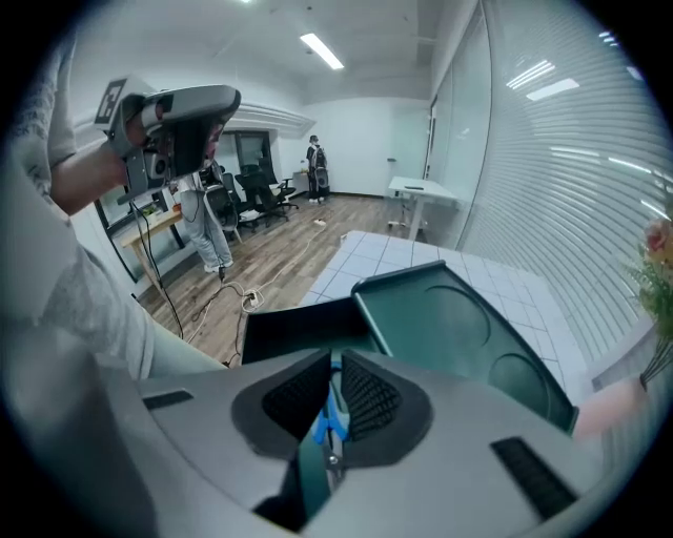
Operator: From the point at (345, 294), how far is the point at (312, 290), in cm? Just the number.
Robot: 5.9
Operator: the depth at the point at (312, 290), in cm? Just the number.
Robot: 28.0
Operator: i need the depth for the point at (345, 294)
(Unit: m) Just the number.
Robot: 0.273
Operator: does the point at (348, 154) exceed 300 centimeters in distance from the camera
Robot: yes
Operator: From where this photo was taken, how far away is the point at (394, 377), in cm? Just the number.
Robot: 7.0
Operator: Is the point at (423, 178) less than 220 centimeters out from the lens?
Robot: no
